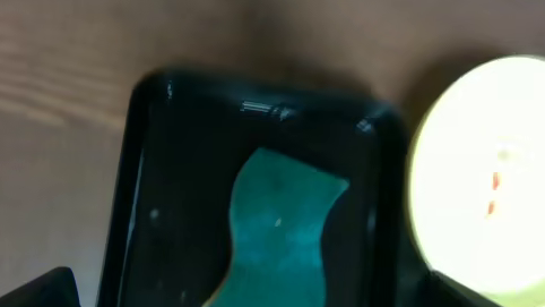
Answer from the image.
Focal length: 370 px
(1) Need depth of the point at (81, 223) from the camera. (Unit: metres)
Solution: 0.245 metres
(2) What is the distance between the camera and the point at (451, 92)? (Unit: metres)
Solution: 0.264 metres
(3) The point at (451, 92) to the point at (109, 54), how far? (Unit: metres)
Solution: 0.248 metres
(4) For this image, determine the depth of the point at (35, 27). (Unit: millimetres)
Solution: 258 millimetres
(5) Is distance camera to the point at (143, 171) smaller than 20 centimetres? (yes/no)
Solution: no
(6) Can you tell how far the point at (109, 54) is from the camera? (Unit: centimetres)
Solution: 26.6 centimetres
